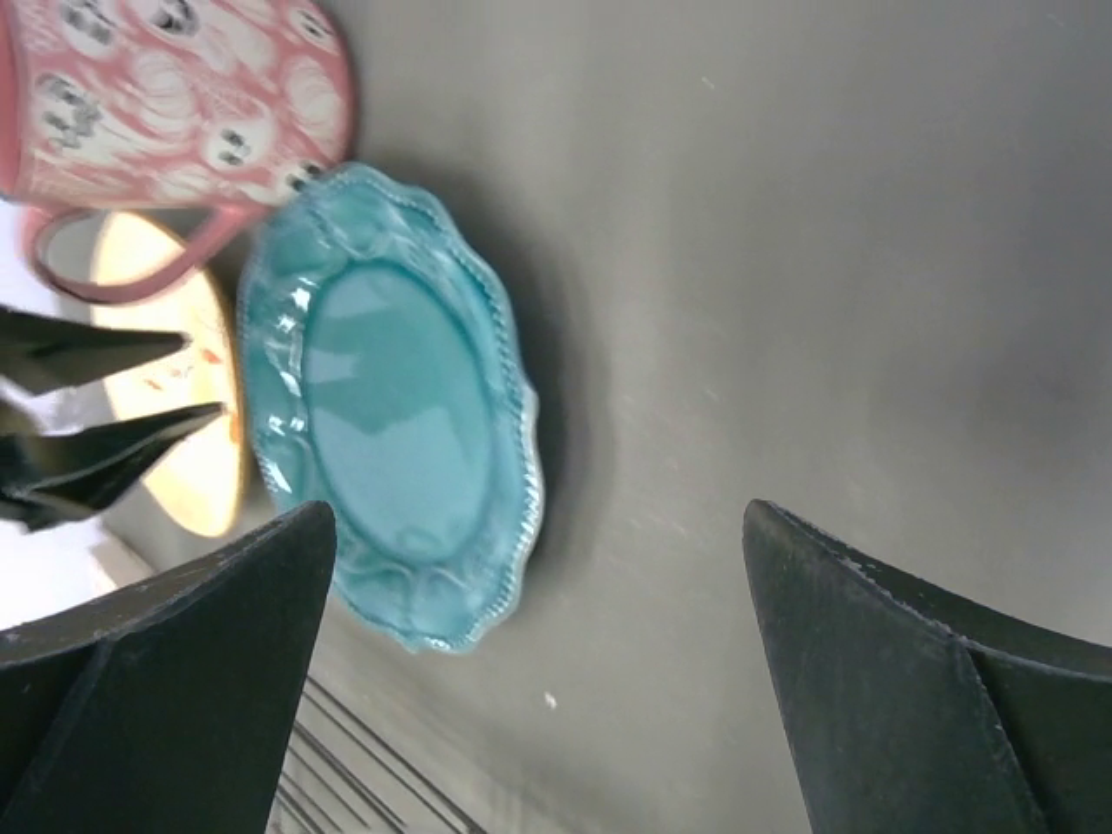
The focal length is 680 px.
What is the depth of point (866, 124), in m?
0.16
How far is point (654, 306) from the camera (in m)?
0.21
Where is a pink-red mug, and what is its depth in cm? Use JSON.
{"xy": [141, 103], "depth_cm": 22.2}
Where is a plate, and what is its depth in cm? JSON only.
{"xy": [391, 400], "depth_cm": 30.0}
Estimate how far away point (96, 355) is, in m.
0.33
